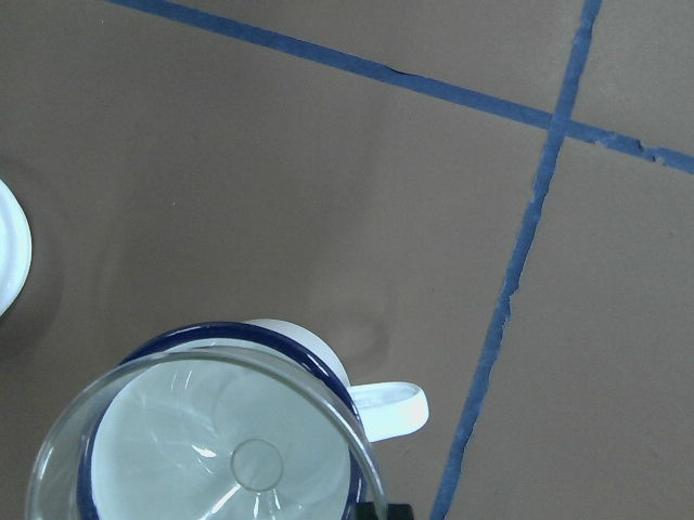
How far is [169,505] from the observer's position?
19.8 centimetres

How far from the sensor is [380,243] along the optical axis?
11.39 inches

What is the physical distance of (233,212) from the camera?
0.291 m

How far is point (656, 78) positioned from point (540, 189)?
9.3cm

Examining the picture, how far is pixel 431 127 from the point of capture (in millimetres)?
290

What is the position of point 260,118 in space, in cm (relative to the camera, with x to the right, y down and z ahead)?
(-5.0, -8.3, 29.2)

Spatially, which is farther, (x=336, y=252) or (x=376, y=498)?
(x=336, y=252)

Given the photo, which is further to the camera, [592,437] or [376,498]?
[592,437]

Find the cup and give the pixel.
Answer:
(284, 337)

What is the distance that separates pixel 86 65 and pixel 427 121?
20.3 centimetres

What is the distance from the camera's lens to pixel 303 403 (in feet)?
0.637

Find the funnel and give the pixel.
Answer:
(207, 444)

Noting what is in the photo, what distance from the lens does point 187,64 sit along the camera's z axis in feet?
0.965

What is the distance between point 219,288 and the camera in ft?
0.953

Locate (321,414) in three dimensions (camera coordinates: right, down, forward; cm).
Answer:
(-0.9, 5.7, 18.7)

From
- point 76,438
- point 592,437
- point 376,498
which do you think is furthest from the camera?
point 592,437

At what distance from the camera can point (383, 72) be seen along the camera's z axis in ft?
0.956

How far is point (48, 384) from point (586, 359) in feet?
1.014

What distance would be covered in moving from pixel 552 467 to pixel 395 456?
0.089m
